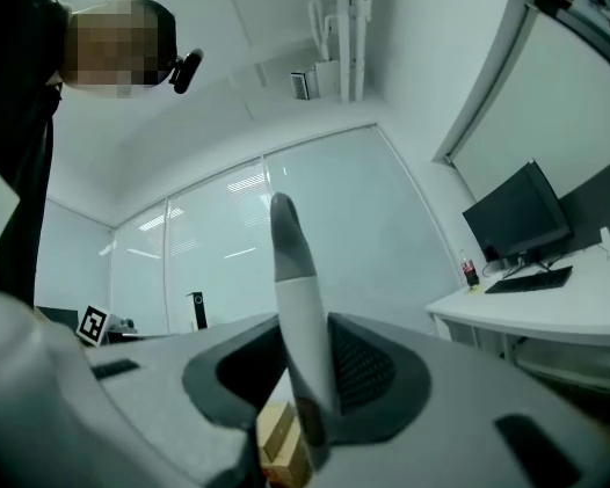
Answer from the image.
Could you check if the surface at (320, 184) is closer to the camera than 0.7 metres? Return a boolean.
False
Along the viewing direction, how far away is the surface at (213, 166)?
1.5 metres.
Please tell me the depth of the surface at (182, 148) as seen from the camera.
1.7 metres.
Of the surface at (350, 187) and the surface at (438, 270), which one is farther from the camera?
The surface at (350, 187).
